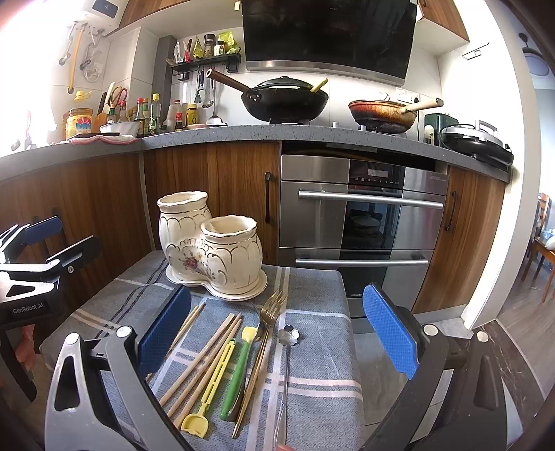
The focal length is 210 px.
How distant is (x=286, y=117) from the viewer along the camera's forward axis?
75.7cm

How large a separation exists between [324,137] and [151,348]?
0.581 metres

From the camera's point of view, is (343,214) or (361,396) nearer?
(361,396)

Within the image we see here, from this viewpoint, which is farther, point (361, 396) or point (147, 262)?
point (147, 262)

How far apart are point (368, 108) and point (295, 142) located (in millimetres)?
411

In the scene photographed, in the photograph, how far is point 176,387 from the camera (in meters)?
0.163

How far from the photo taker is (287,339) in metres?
0.247

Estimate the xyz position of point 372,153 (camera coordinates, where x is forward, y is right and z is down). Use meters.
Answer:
(0.591, 0.304, -0.230)

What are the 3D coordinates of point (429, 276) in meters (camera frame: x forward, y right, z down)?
(0.682, 0.625, 0.198)

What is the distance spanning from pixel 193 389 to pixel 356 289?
0.681 m

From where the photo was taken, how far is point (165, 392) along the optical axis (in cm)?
15.4

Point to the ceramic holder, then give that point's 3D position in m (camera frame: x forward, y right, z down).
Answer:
[212, 249], at (0.276, -0.084, 0.030)

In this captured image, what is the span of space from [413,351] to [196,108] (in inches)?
50.53

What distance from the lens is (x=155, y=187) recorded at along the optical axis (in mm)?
644

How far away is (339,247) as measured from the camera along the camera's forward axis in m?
0.671

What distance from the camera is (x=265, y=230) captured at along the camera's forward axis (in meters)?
0.667

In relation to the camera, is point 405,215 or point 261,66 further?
point 261,66

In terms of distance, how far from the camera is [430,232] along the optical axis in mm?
620
